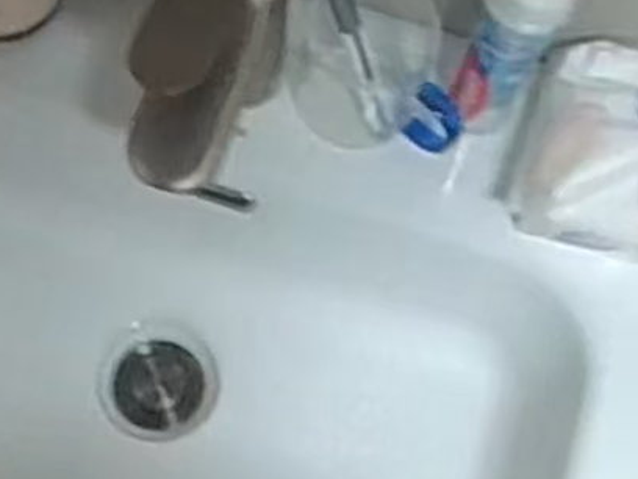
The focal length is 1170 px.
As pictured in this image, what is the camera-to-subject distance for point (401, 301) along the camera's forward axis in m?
0.759

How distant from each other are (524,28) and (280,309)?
0.282 metres

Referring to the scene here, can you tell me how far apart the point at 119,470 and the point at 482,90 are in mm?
333

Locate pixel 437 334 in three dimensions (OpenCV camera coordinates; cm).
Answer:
(7.5, 6.0, 74.9)

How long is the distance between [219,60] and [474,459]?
0.322 metres

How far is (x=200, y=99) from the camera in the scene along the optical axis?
0.543 meters

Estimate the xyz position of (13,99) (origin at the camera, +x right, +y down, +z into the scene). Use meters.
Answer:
(-0.194, -0.089, 0.737)

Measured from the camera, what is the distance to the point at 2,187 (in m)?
0.742

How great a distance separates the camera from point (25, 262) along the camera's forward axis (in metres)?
0.749

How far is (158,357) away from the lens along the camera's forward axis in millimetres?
749

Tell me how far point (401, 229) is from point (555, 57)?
164mm

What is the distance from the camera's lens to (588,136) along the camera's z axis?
1.959 feet

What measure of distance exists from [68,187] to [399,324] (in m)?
0.233

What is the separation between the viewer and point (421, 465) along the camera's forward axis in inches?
28.92

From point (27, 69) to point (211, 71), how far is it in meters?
0.246

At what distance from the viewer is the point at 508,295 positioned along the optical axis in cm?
73.6

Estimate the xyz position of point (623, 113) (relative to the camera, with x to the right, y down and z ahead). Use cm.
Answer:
(15.8, -6.6, 61.6)

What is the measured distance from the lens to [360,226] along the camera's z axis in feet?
2.518
